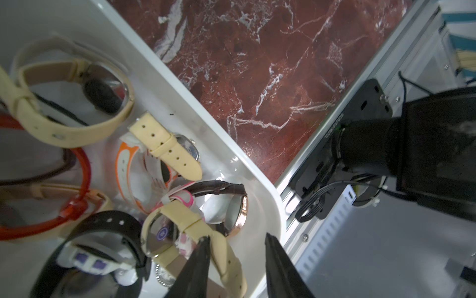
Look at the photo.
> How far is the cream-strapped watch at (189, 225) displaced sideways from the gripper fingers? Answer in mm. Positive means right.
-31
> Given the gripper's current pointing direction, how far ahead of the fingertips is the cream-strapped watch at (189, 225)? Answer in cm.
1.1
